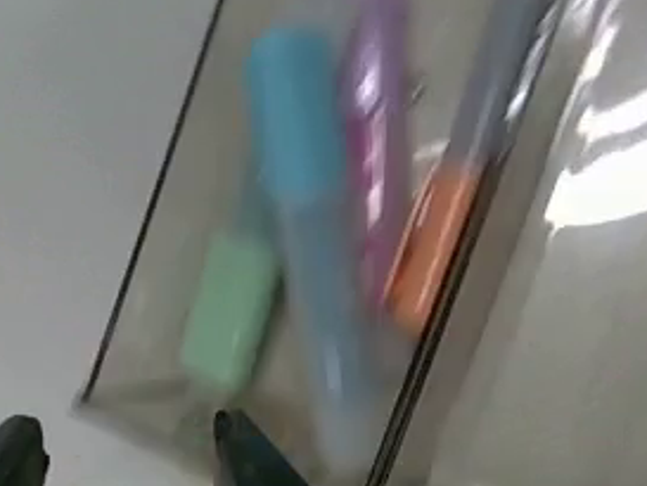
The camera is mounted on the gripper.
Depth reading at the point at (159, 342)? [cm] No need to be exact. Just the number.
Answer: 31
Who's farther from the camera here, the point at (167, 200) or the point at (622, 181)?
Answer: point at (167, 200)
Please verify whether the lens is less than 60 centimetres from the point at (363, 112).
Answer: yes
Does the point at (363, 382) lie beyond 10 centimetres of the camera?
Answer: yes
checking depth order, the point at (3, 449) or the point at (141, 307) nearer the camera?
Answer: point at (3, 449)
